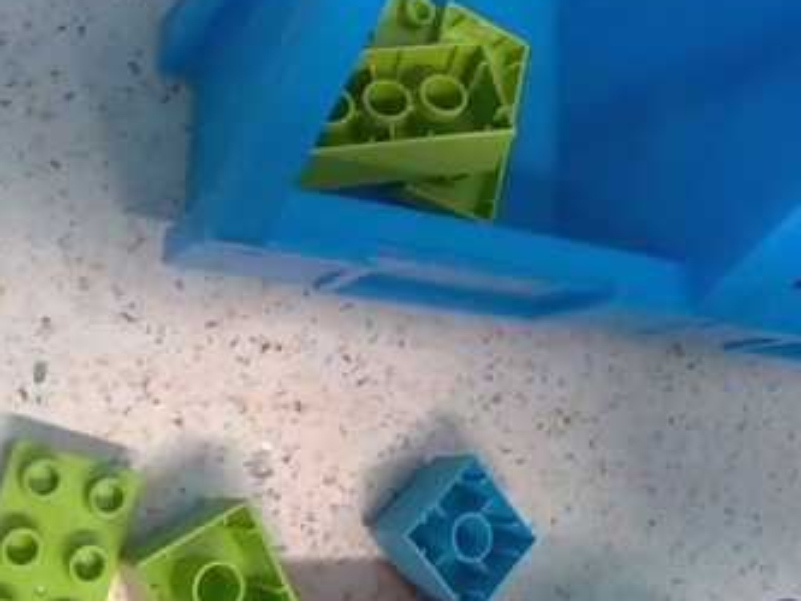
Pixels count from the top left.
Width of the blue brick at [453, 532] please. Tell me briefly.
Approximately 0.036 m.

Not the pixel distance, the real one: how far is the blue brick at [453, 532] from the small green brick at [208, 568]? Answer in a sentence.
I'd say 0.070 m.

